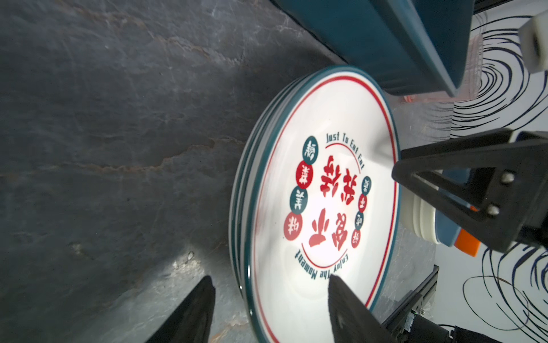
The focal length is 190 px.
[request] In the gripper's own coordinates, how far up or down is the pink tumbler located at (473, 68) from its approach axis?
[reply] Up by 3.6 inches.
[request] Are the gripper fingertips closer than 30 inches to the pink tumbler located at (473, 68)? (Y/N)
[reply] Y.
